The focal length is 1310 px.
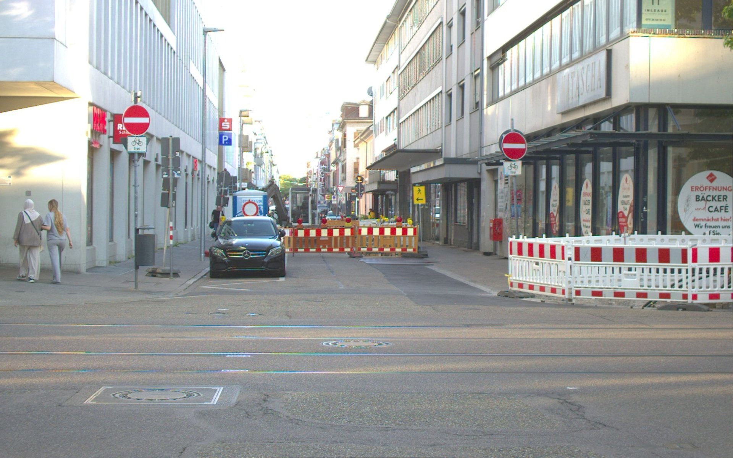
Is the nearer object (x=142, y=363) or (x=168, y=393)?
(x=168, y=393)

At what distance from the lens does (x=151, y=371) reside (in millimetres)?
12860

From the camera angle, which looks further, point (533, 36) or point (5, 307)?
point (533, 36)

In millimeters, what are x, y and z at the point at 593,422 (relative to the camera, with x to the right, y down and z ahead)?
(1703, 1464, 9726)

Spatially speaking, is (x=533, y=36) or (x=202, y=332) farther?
(x=533, y=36)

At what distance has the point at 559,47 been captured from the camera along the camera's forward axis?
3537 cm

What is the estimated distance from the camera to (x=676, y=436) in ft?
30.3

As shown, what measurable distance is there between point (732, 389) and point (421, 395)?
294cm

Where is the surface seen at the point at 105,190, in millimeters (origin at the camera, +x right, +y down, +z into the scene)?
(-6443, -839, 32563)

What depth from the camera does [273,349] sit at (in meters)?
14.9

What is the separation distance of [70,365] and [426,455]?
5841mm

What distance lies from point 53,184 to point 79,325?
11674 mm

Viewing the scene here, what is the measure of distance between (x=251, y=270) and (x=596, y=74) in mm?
9094

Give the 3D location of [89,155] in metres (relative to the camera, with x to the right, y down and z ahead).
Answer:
(-6.03, -1.51, 28.67)

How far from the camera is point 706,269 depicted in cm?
2129

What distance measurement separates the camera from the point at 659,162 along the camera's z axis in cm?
2657

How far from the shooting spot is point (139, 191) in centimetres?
3649

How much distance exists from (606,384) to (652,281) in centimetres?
1265

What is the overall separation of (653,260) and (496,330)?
5495mm

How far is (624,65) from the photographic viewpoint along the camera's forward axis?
27515 millimetres

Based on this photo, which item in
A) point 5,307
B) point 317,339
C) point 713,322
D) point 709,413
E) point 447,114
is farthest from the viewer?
point 447,114

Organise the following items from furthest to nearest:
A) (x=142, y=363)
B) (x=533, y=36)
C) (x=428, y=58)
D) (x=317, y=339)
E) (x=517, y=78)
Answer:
(x=428, y=58) > (x=517, y=78) > (x=533, y=36) > (x=317, y=339) > (x=142, y=363)

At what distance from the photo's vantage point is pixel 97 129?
2887 cm
